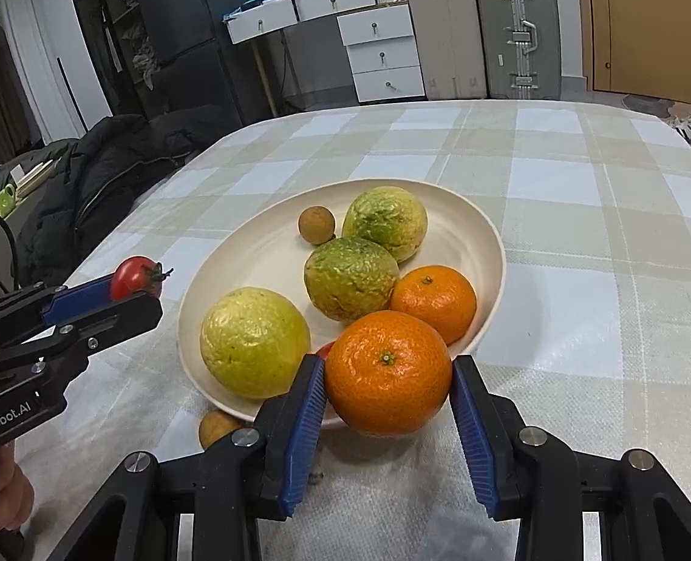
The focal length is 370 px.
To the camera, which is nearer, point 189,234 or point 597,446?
point 597,446

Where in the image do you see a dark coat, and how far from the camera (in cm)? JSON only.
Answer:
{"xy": [115, 165], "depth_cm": 72.2}

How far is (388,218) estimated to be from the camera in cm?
21.9

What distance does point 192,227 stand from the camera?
0.373m

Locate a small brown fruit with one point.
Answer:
(217,427)

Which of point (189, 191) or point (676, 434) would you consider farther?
point (189, 191)

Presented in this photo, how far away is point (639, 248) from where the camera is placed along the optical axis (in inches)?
7.81

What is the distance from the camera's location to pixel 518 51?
6.506ft

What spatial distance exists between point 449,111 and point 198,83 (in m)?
2.681

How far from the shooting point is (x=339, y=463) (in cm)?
15.9

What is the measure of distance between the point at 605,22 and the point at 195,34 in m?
3.100

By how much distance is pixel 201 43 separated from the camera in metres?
2.182

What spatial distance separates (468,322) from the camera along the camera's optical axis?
0.576ft

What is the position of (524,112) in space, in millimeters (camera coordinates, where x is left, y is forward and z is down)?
(-226, 407, -219)

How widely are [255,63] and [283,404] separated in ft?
10.448

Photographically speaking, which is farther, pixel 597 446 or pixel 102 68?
pixel 102 68

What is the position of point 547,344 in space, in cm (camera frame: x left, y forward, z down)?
(-10.5, 17.3, 3.4)

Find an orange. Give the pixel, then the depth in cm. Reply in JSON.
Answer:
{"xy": [388, 372], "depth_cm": 10.6}

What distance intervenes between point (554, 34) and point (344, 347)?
273.6 cm

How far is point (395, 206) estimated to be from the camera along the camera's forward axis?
22.2cm
